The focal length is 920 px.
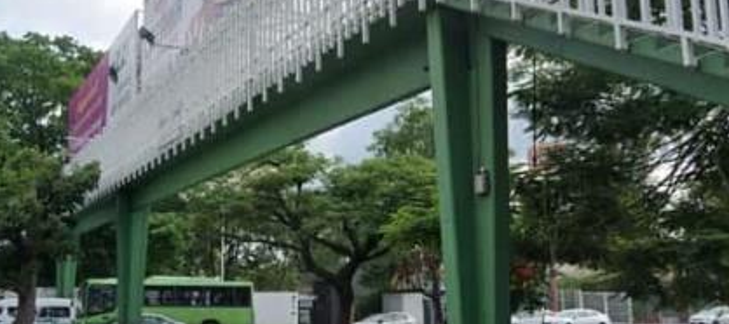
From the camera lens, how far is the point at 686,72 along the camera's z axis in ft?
21.3

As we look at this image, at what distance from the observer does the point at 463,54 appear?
30.5ft

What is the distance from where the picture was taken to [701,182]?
1162 centimetres

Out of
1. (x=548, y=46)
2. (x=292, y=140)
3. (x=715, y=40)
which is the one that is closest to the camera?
(x=715, y=40)

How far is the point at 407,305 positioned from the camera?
49.2 meters

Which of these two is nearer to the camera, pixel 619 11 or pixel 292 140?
pixel 619 11

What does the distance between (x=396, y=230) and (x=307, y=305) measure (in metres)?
24.9

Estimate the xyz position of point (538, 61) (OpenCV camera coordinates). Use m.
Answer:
(2.36, -1.37, 12.36)

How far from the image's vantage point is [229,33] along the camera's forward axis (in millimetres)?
14245

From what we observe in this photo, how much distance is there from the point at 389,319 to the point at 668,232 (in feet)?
104

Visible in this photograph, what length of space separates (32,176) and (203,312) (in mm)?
11002

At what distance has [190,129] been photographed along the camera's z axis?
1600 centimetres

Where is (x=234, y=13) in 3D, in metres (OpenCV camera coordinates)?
(-1.88, -2.19, 13.86)

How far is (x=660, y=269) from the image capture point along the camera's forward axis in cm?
1034

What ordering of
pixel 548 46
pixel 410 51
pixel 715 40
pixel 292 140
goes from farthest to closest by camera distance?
pixel 292 140 > pixel 410 51 > pixel 548 46 > pixel 715 40

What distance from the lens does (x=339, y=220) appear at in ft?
104

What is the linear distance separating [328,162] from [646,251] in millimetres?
23135

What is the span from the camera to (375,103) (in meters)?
11.0

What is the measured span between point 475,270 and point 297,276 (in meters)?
43.3

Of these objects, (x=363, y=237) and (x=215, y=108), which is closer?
(x=215, y=108)

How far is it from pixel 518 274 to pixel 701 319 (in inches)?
1803

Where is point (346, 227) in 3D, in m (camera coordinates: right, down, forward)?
(-0.58, 2.23, 32.00)
